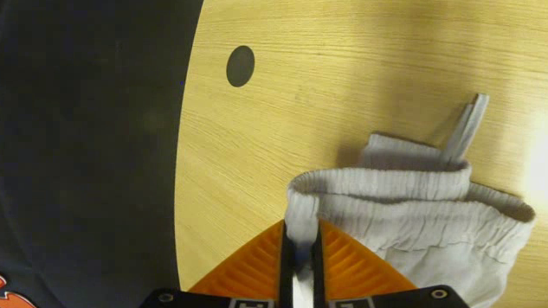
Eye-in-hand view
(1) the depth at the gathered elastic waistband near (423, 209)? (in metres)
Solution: Approx. 0.171 metres
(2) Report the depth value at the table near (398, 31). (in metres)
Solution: Approx. 0.189 metres
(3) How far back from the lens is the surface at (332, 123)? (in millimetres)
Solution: Approx. 244 millimetres
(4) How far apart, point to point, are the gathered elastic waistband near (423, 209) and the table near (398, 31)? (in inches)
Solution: Approx. 6.1 inches
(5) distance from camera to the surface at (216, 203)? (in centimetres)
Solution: Approx. 38.0 centimetres
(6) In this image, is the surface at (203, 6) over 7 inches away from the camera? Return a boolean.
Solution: True
